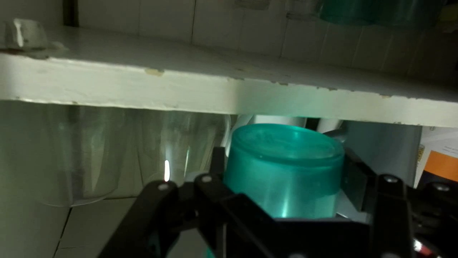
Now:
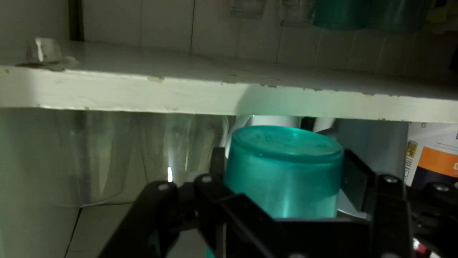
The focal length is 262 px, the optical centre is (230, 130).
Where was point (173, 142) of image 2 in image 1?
[171, 138]
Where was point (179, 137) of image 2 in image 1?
[178, 133]
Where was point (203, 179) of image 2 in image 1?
on the gripper
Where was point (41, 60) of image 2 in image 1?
[21, 45]
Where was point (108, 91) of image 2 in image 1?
[99, 84]
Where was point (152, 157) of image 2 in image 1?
[148, 154]
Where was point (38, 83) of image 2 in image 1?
[17, 72]
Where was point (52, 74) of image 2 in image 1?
[34, 62]
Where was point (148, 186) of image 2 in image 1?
on the gripper
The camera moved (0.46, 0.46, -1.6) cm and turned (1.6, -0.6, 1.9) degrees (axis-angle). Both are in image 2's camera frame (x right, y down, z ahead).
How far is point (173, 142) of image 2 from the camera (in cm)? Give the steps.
In image 1: (171, 138)
Lens distortion: small
With the camera's turn undone = (171, 138) rotated by (-1.6, 0.6, -1.9) degrees = (174, 147)
Shift in y = 147 - 142 = 5 px, too small to triangulate
Depth ≈ 25.4 cm
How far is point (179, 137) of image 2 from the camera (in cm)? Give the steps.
In image 1: (178, 133)
Lens distortion: small
With the camera's turn undone = (178, 133) rotated by (-1.6, 0.6, -1.9) degrees = (181, 142)
Shift in y = 142 - 137 = 5 px, too small to triangulate
Depth ≈ 25.3 cm
